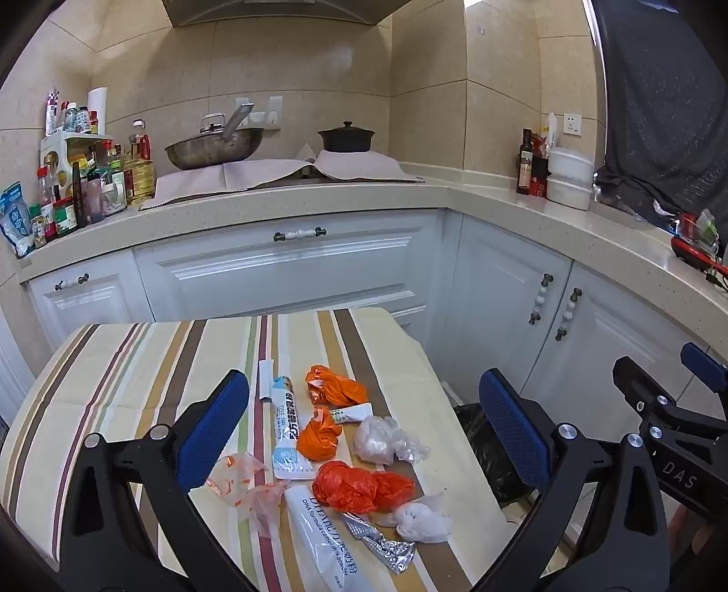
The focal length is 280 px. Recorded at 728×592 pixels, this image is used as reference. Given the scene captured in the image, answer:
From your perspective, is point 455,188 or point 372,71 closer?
point 455,188

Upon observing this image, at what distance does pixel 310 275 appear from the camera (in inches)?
26.53

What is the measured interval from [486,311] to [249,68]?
3.968ft

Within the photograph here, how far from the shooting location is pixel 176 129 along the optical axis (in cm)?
76.0

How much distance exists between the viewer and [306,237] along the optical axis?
0.627 metres

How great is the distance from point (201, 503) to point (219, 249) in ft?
1.621

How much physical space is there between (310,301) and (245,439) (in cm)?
45.3

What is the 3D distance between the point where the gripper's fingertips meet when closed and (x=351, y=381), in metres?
0.204

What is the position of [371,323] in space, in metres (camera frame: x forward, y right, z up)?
(0.510, 0.010, -0.053)

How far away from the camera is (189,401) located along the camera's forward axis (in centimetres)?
31.5

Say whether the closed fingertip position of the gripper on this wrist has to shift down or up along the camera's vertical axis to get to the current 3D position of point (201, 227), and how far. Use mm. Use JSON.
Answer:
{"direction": "up", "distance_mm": 171}

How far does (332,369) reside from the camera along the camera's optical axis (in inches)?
15.73

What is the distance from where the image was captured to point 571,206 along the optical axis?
0.716 meters

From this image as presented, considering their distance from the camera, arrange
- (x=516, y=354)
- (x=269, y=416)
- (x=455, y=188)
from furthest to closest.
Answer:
(x=455, y=188) → (x=516, y=354) → (x=269, y=416)

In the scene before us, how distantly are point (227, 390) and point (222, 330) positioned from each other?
435 millimetres

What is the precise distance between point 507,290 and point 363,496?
22.45 inches

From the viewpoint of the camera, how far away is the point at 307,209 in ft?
1.898

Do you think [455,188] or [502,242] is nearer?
[502,242]

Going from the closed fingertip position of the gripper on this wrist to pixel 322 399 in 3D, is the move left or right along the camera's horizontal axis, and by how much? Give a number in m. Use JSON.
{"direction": "left", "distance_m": 0.053}

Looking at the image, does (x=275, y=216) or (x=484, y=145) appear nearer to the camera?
(x=275, y=216)

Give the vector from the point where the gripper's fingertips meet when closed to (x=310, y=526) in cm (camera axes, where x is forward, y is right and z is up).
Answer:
(4.7, -4.7, -16.4)

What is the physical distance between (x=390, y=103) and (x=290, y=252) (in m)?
0.928

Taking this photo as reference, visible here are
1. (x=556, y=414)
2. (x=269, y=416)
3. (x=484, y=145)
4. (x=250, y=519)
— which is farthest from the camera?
(x=484, y=145)

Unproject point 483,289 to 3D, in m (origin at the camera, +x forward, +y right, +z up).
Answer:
(0.690, 0.309, 0.012)

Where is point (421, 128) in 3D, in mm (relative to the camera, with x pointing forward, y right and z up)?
(930, 213, 636)

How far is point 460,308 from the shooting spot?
0.794 meters

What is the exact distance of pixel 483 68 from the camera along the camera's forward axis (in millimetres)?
646
